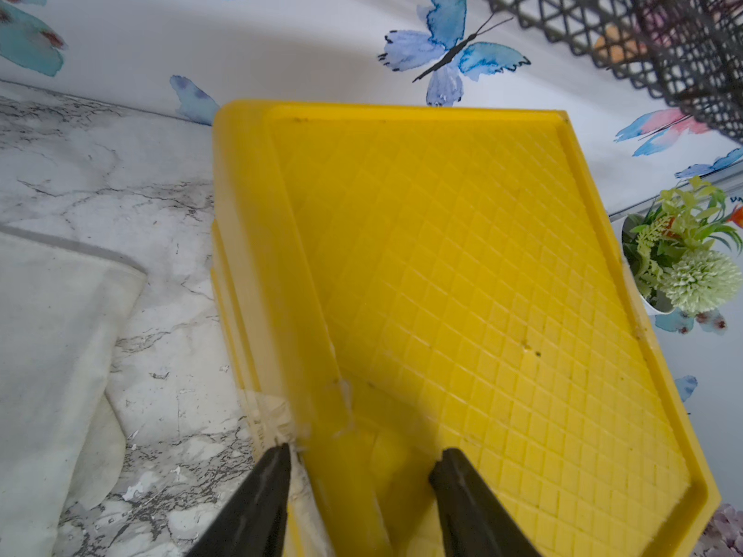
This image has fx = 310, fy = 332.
Query: What direction, left or right, puts the gripper in line with the potted plant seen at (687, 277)?
Result: right
Query: In the direction the gripper is pointing, how far off is the potted plant (cm)? Round it. Leave out the unit.
Result: 24
